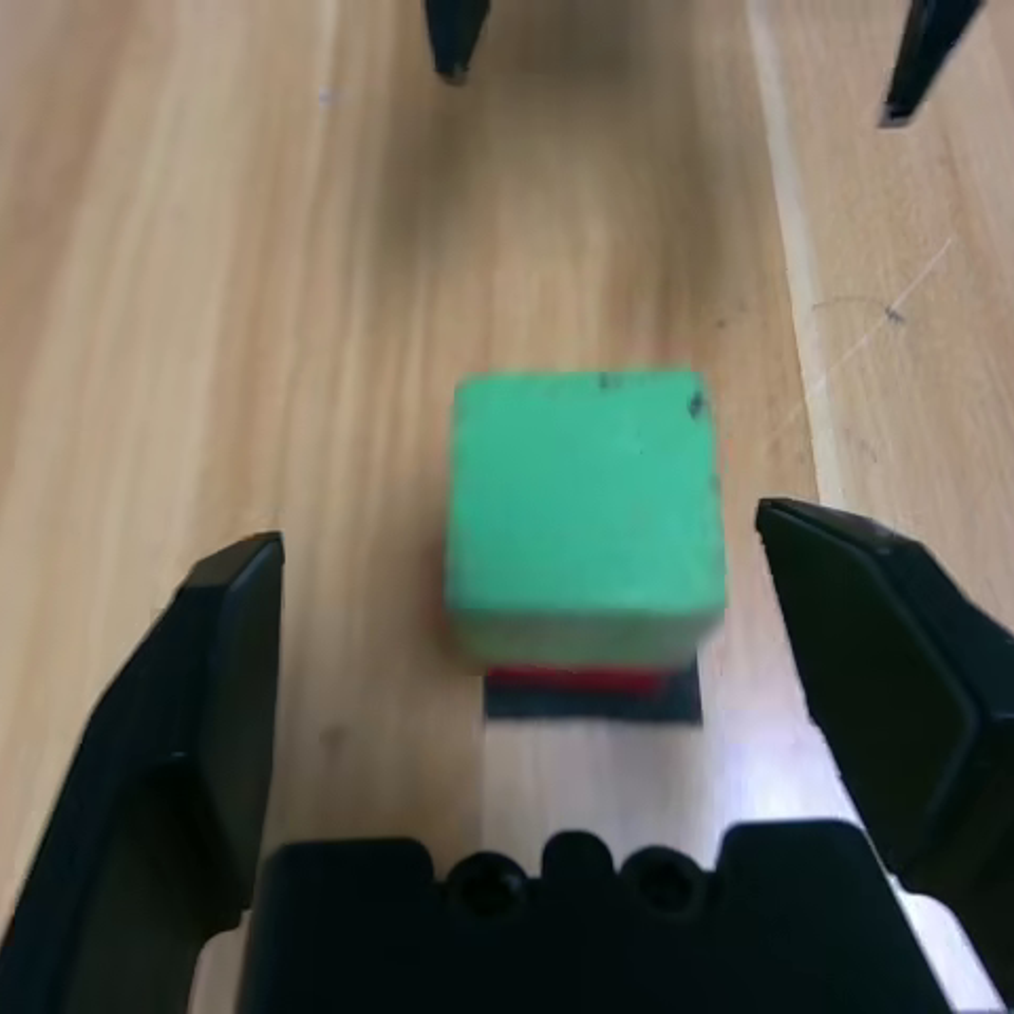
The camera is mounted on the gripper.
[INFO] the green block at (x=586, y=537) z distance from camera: 13.8 cm
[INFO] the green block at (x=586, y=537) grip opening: 4.5 cm
